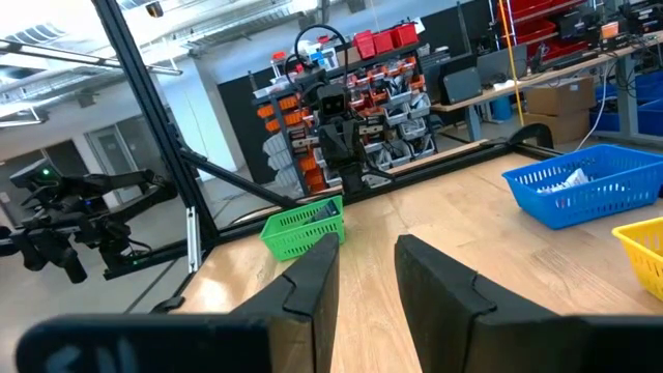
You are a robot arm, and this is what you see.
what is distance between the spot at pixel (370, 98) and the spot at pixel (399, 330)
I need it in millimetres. 2133 mm
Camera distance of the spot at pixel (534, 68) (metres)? 2.443 m
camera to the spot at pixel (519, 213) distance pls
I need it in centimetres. 49.0 cm
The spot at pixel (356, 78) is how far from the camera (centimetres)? 229.2 cm
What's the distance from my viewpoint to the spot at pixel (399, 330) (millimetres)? 347 mm
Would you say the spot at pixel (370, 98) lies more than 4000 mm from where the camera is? no
